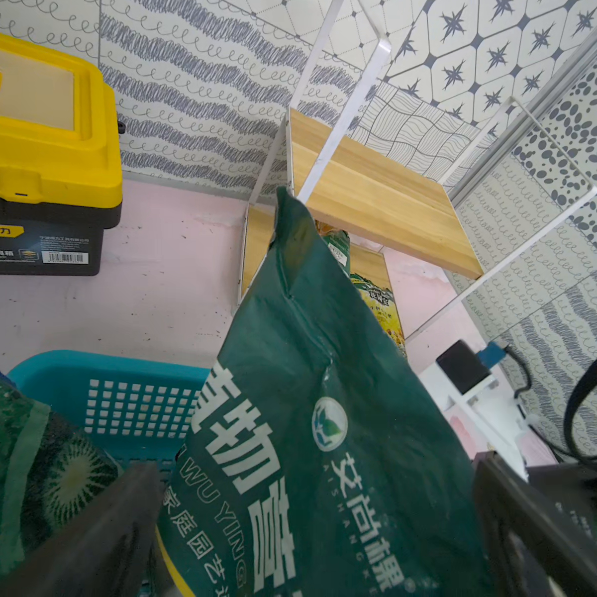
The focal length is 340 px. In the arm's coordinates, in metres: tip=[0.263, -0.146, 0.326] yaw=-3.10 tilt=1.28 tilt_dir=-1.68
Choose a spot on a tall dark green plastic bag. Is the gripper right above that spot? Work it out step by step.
Tall dark green plastic bag: pixel (268, 527)
Going straight down, the gripper lands at: (239, 535)
Gap right in the image ≈ 0.008 m
Gap up in the image ≈ 0.001 m
Image right, in the arm's axes = (cos(yaw), sin(yaw)) = (cos(-3.10), sin(-3.10)) = (-0.999, -0.042)
Image up, in the arm's axes = (-sin(yaw), cos(yaw)) = (0.042, -0.999)
Move = gap right × image right + gap up × image up = 0.008 × (-0.999, -0.042) + 0.001 × (0.042, -0.999) = (-0.008, -0.001) m
New position = tip + move = (0.263, -0.146) + (-0.008, -0.001) = (0.255, -0.147) m
Distance to move = √((-0.008)² + (-0.001)²) = 0.008 m
Lined up (within 0.02 m)? 0.008 < 0.02, so yes
